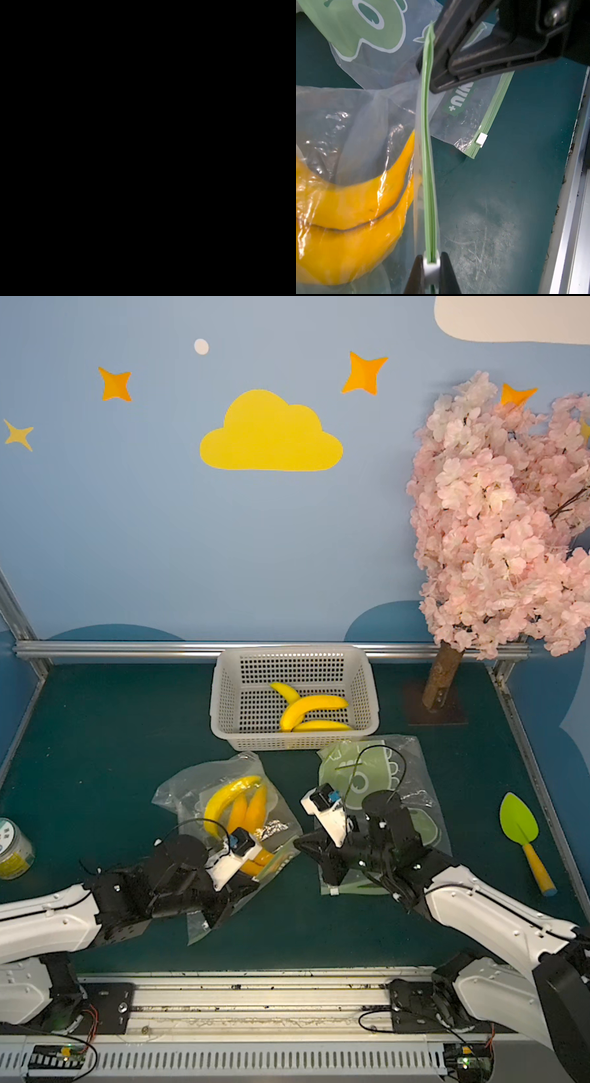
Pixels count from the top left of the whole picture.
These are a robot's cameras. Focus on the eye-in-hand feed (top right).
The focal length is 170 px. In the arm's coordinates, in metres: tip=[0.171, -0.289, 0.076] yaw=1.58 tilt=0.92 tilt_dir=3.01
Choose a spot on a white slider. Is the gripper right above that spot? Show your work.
White slider: at (431, 270)
Where the gripper would land: (431, 249)
Error right in the image ≈ -0.003 m
Error up in the image ≈ -0.008 m
Image right, in the arm's axes = (cos(yaw), sin(yaw)) = (cos(1.58), sin(1.58)) = (-0.009, 1.000)
Image up, in the arm's axes = (-sin(yaw), cos(yaw)) = (-1.000, -0.009)
Move = error right * image right + error up * image up = -0.003 * (-0.009, 1.000) + (-0.008) * (-1.000, -0.009) = (0.008, -0.003) m
Target = tip + move = (0.171, -0.289) + (0.008, -0.003) = (0.179, -0.292) m
Distance to move = sqrt(0.008^2 + (-0.003)^2) = 0.009 m
Lined up (within 0.02 m)? 0.009 < 0.02, so yes
